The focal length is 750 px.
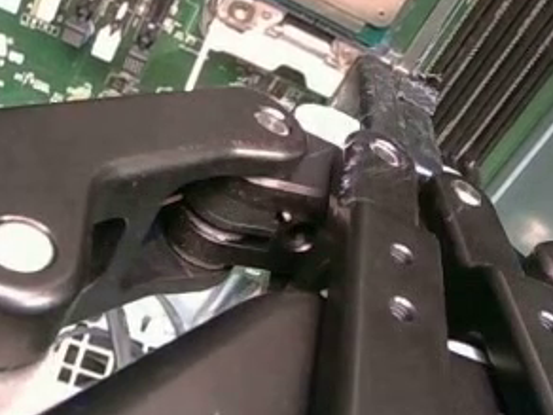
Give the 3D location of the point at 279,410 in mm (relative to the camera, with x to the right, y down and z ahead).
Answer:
(0, 19, 74)

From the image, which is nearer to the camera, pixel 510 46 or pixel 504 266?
pixel 504 266

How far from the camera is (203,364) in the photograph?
0.247ft

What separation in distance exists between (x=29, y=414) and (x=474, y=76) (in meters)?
0.213

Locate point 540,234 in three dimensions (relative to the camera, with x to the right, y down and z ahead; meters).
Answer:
(0.088, 0.009, 0.245)

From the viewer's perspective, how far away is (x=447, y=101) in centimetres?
25.9

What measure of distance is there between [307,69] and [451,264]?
0.474ft

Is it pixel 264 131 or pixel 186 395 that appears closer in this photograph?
pixel 186 395

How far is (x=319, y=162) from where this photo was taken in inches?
4.77

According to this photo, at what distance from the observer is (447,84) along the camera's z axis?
25.7cm

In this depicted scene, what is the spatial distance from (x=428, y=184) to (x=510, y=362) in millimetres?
45

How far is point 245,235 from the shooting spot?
0.373 ft

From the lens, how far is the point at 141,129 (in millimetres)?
96

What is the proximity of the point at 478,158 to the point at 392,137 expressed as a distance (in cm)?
14.9

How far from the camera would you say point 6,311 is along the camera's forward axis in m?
0.067

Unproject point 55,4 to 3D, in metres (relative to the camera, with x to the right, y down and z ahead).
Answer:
(-0.067, -0.062, 0.228)

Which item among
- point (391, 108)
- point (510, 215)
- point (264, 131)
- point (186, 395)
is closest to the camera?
point (186, 395)

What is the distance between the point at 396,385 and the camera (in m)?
0.074

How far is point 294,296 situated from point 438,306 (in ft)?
0.056

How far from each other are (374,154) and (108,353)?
0.204m

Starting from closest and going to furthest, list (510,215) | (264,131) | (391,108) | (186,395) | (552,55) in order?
(186,395), (264,131), (391,108), (552,55), (510,215)

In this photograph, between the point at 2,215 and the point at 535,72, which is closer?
the point at 2,215

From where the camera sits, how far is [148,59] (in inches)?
10.11
